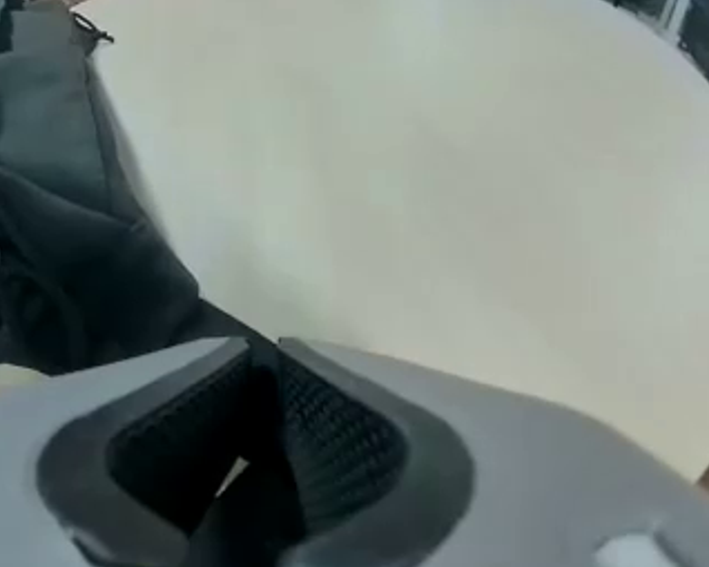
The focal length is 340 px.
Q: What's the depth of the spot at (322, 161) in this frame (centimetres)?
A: 18.6cm
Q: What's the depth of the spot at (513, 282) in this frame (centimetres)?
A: 15.5cm
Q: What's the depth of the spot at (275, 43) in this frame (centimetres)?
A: 26.0cm
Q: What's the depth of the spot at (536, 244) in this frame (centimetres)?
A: 16.6cm
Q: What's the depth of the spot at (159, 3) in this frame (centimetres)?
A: 32.7cm
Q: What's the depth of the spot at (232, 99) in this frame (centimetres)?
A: 21.2cm
